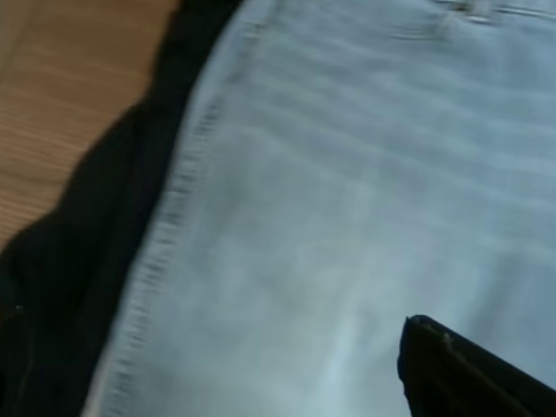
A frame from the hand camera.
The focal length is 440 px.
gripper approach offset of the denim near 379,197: 127 millimeters
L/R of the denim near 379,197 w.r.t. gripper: right
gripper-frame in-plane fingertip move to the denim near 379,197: right 84 millimeters, then down 36 millimeters
